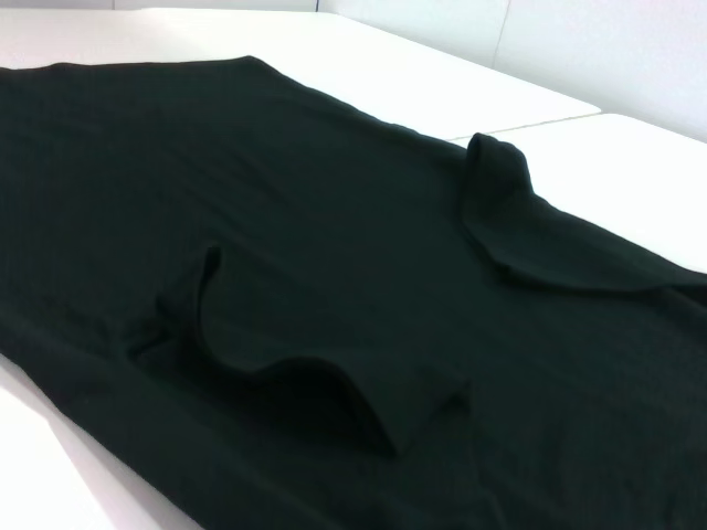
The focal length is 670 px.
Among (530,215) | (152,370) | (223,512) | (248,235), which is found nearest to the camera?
(223,512)

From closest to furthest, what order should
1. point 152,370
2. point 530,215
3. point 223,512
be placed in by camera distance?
point 223,512, point 152,370, point 530,215

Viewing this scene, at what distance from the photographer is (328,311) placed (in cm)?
37.9

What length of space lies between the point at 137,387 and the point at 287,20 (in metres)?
0.935

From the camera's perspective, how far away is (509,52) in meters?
1.065

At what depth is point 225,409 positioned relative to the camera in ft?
0.971

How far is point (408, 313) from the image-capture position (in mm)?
392

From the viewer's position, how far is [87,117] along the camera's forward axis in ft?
1.888

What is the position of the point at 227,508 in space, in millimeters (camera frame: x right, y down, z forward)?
(-44, 88, 249)

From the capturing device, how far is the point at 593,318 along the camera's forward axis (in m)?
0.421

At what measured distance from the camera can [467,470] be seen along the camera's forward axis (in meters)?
0.286

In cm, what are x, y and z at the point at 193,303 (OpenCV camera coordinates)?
(-7.9, 1.8, 35.0)

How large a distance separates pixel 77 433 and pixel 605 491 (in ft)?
0.726

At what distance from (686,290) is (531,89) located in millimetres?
592

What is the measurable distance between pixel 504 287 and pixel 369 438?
0.184 metres

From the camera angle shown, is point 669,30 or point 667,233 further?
point 669,30

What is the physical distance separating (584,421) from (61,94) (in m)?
0.522

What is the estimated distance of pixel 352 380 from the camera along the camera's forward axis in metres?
0.303

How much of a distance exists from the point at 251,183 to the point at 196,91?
8.97 inches

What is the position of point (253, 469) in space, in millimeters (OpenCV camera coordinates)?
(-36, 80, 267)

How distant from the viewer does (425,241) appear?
0.480 meters

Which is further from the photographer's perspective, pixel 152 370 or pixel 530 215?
pixel 530 215

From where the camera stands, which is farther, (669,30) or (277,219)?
(669,30)
